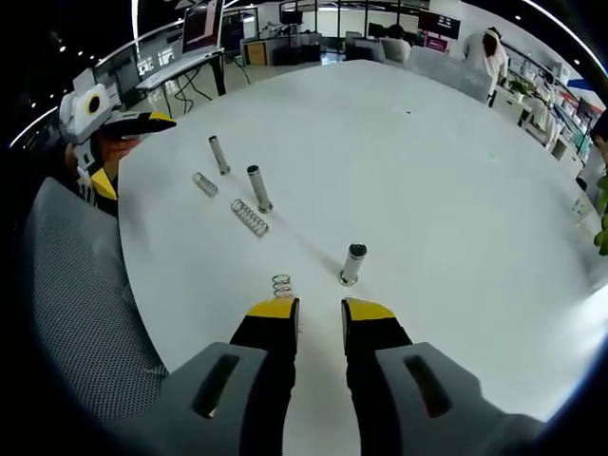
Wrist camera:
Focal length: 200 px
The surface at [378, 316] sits 9cm from the camera.
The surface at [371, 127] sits 38cm from the camera.
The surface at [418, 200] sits 24cm from the camera.
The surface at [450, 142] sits 36cm from the camera.
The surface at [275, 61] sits 330cm from the camera.
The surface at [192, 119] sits 44cm from the camera.
